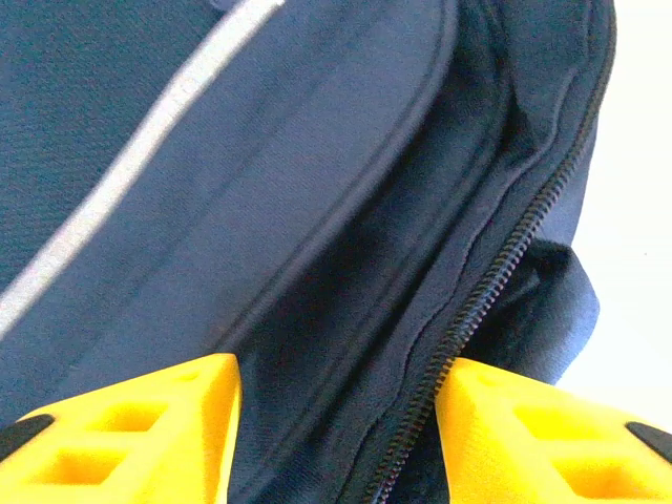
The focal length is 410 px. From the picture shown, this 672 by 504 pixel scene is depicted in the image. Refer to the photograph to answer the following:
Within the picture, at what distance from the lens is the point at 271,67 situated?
119 mm

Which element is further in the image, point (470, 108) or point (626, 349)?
point (626, 349)

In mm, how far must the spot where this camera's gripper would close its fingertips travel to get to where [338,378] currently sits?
23

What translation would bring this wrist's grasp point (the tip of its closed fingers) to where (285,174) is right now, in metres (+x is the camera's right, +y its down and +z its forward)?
(-0.015, -0.051, 0.023)

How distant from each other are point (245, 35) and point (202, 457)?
11.0 centimetres

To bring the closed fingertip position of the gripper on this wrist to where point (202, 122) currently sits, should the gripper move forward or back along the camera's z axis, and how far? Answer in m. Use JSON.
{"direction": "forward", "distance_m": 0.024}

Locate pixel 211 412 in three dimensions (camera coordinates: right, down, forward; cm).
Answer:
(-2.3, 3.0, 7.6)

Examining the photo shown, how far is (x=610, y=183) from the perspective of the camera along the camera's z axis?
176mm

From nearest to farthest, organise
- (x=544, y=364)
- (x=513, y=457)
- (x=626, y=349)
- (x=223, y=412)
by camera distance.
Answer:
(x=513, y=457) → (x=223, y=412) → (x=544, y=364) → (x=626, y=349)

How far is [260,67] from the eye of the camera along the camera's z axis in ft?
0.391

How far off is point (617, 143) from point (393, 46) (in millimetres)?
121

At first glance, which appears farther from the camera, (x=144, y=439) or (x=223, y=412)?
(x=223, y=412)

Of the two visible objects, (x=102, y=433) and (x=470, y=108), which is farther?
(x=470, y=108)

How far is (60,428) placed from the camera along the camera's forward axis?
62 mm

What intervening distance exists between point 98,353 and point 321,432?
0.224ft

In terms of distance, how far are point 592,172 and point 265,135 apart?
14.3cm

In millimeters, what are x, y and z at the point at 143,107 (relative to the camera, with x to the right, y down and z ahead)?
(-57, -42, 121)

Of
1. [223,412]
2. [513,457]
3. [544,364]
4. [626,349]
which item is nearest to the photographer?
[513,457]

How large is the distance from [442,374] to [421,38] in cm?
9.4

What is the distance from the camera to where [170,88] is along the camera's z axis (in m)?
0.120

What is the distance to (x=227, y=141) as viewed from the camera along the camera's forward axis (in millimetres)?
119

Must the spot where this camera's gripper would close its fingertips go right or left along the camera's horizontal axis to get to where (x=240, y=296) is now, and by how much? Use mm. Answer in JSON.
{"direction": "left", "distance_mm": 28}

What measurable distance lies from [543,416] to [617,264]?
13.4 cm

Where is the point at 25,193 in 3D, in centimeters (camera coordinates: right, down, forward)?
(-8.9, -1.6, 11.7)

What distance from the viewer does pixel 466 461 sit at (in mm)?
75

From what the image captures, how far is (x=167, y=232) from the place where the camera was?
0.118 meters

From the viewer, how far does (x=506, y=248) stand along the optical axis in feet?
0.281
